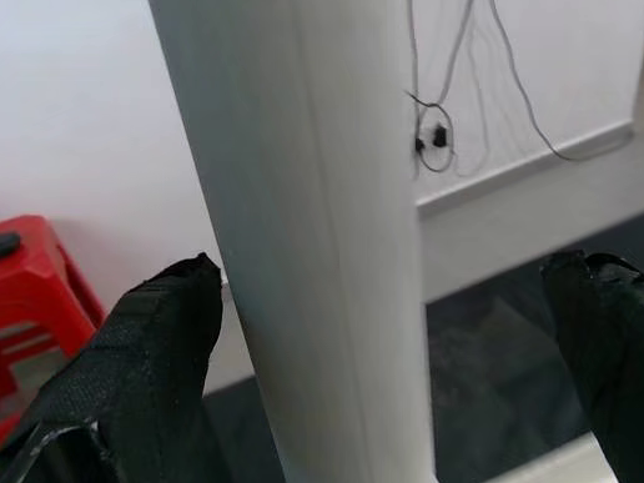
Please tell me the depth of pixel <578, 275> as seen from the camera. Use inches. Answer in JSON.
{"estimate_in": 3.5}

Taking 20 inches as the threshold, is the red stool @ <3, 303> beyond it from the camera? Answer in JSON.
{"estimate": true}

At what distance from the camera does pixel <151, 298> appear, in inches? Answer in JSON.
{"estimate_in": 3.2}

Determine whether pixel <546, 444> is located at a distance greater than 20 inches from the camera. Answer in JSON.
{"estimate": false}

